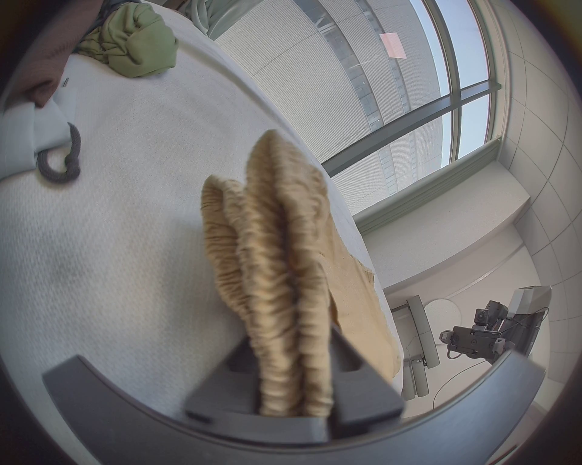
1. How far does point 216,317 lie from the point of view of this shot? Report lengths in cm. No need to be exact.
6 centimeters.
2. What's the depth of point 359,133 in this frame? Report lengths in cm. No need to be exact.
117 centimeters.
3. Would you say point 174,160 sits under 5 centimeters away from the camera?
No.
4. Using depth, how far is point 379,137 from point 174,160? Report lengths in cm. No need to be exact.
155 centimeters.
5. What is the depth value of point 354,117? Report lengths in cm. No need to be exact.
104 centimeters.
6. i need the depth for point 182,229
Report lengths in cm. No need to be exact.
7 centimeters.
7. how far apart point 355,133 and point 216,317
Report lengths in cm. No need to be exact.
155 centimeters.
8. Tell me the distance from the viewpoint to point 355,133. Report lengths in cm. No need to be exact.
116 centimeters.
